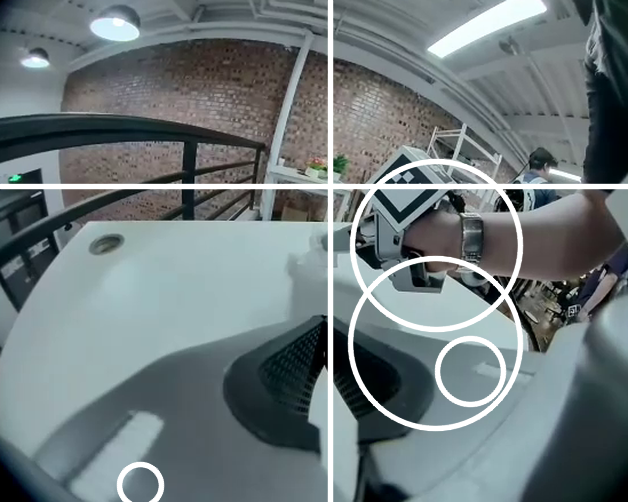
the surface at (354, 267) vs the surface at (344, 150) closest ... The surface at (354, 267)
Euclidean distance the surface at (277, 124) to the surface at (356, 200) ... 4.9 feet
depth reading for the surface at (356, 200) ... 7.9 feet
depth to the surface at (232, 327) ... 0.6 feet
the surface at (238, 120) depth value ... 5.9 feet
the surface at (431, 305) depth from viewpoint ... 0.9 feet
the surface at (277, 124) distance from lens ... 5.8 feet
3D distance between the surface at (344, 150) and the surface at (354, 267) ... 7.4 feet
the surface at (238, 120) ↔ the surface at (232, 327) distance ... 8.4 feet
